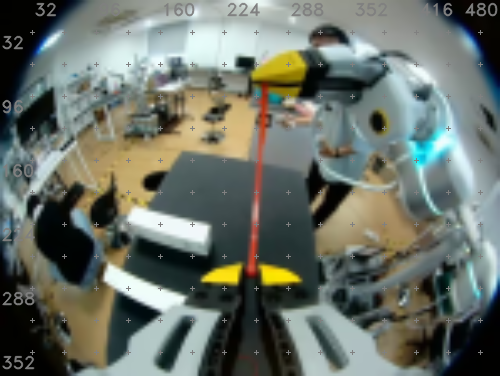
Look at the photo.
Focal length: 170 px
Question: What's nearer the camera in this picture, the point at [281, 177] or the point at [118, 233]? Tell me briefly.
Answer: Closer: the point at [281, 177]

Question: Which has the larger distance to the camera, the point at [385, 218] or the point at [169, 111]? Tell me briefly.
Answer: I think the point at [169, 111].

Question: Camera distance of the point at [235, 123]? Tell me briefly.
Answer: I'd estimate 2.86 m.

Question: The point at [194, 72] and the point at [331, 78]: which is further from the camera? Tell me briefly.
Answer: The point at [194, 72] is farther.

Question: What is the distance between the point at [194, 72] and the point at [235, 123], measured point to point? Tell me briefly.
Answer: That's roughly 2.84 m.

